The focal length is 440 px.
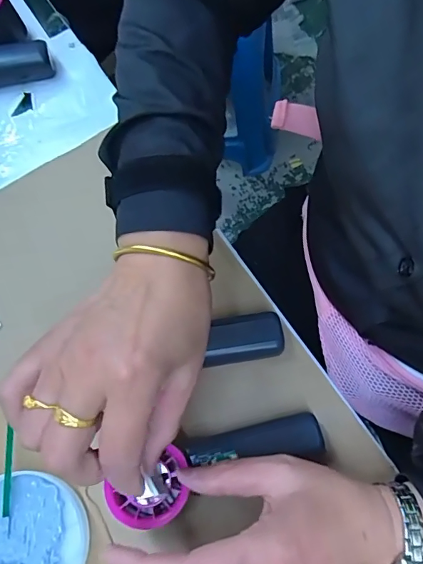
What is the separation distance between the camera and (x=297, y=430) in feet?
1.052

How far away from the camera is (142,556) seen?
0.223 metres

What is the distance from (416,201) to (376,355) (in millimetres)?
201

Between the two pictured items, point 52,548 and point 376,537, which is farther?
point 52,548

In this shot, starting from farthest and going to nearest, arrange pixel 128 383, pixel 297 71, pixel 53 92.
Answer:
1. pixel 297 71
2. pixel 53 92
3. pixel 128 383

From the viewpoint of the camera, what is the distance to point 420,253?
0.742 feet

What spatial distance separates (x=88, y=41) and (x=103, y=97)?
0.484 m

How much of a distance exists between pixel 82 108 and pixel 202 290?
1.009 ft

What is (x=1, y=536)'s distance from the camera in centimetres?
33.2

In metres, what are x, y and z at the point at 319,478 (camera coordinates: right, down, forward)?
(0.066, 0.119, 0.257)

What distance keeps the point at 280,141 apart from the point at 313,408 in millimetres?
1043

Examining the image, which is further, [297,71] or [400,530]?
[297,71]

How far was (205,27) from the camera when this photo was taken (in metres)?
0.284

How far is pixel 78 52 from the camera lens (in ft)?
1.652

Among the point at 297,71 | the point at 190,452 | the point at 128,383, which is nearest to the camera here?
the point at 128,383

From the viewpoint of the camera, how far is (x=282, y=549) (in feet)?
0.715

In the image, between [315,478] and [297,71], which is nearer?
[315,478]

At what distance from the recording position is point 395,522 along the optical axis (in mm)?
248

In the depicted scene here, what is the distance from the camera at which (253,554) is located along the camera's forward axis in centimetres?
21.7

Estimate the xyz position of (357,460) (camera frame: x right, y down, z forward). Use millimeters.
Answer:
(116, 141, 337)

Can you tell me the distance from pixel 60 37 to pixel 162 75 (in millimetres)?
319

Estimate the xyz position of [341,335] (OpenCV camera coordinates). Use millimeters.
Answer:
(122, 51, 403)

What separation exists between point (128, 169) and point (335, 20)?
0.466 ft
